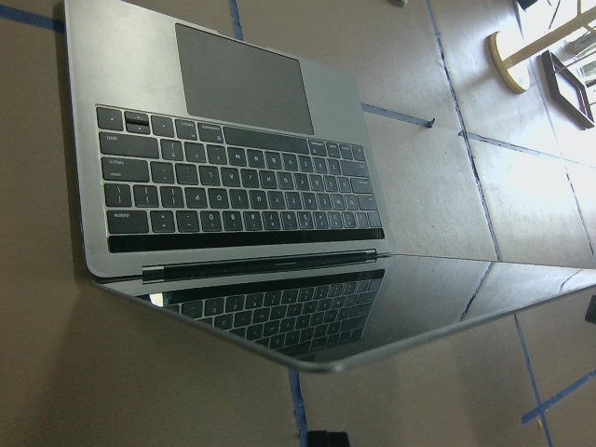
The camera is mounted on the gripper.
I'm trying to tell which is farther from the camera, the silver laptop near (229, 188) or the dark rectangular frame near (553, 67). the dark rectangular frame
